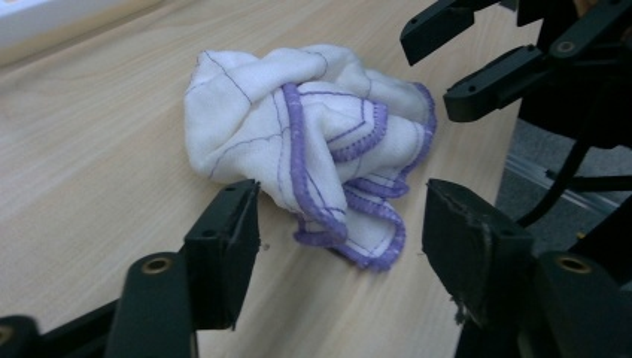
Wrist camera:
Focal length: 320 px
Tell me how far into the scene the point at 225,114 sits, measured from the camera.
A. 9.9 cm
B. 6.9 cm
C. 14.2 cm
C
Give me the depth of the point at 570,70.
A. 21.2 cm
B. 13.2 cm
B
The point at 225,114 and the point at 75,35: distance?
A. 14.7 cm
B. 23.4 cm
A
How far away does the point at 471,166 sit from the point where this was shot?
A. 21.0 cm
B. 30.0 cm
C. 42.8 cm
A
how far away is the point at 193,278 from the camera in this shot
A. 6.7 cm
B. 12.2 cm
A
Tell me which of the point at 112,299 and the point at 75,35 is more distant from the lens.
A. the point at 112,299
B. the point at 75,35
B
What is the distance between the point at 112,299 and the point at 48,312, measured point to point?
2.1 cm
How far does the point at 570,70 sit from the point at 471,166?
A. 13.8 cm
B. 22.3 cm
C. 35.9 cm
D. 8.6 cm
D
